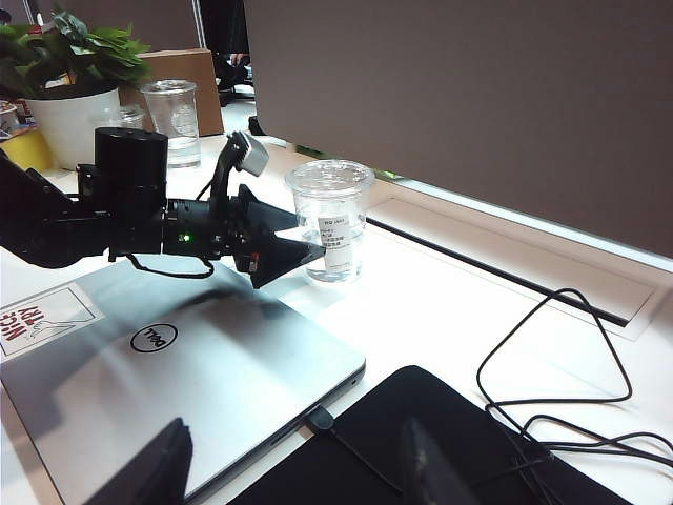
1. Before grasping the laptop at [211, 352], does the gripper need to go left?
Yes
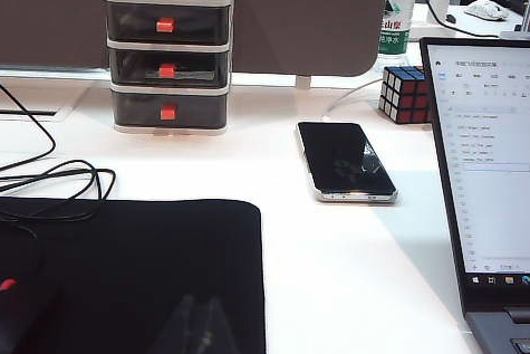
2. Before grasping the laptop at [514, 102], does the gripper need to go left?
No
